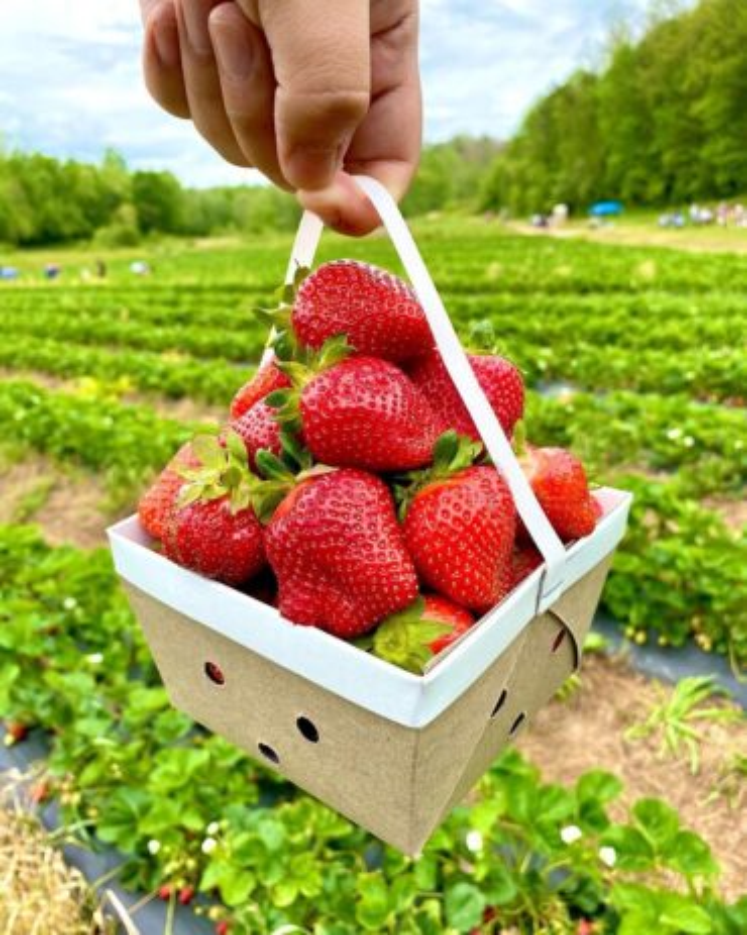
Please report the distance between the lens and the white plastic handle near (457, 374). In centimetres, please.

About 34.5cm

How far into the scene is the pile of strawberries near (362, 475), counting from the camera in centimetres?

About 36.8cm

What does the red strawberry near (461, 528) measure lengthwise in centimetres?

About 5.2cm

